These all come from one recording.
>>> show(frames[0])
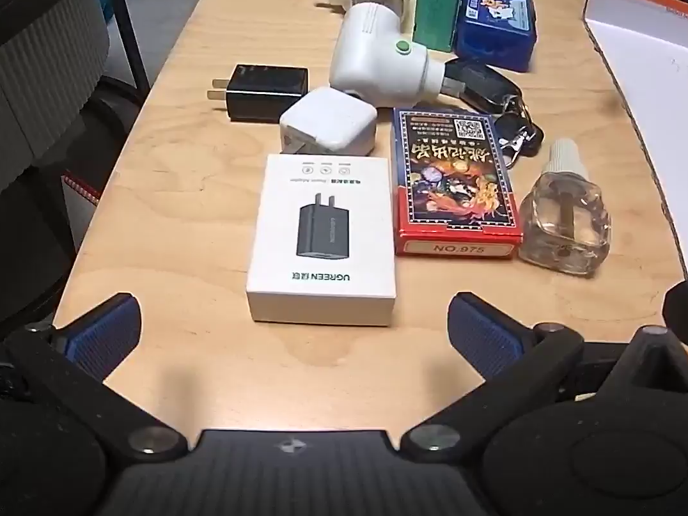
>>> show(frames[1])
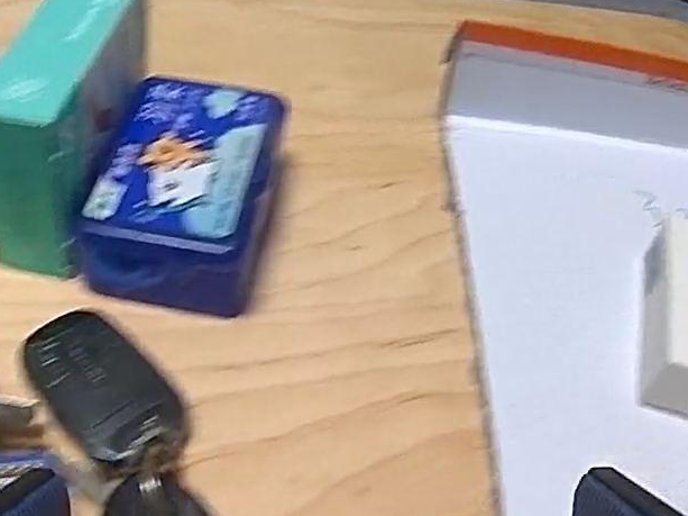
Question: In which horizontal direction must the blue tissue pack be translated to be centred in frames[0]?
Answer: left

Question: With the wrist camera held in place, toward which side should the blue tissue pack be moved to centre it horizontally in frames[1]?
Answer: right

